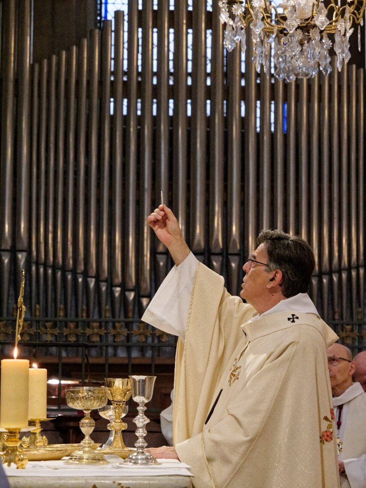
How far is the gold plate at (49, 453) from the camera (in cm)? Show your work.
Edges: (24, 454), (69, 452)
True span ≈ 13.5 cm
Apparent span = √((69 − 24)² + (454 − 452)²) = 45 px
Focal length ≈ 1280 px
Distance = focal length × true span ÷ apparent span = 1280 × 13.5 ÷ 45 = 384.0 cm
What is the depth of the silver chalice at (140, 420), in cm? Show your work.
Edges: (140, 375), (140, 465)
True span ≈ 26.2 cm
Apparent span = 465 − 375 = 90 px
Distance = focal length × true span ÷ apparent span = 1280 × 26.2 ÷ 90 = 372.6 cm
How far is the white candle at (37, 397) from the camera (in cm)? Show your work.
Edges: (38, 368), (37, 419)
True span ≈ 15.5 cm
Apparent span = √((38 − 37)² + (419 − 368)²) = 51 px
Distance = focal length × true span ÷ apparent span = 1280 × 15.5 ÷ 51 = 389.0 cm
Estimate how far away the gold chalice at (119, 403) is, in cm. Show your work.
Edges: (118, 378), (121, 457)
True span ≈ 24.7 cm
Apparent span = √((121 − 118)² + (457 − 378)²) = 79 px
Distance = focal length × true span ÷ apparent span = 1280 × 24.7 ÷ 79 = 400.2 cm
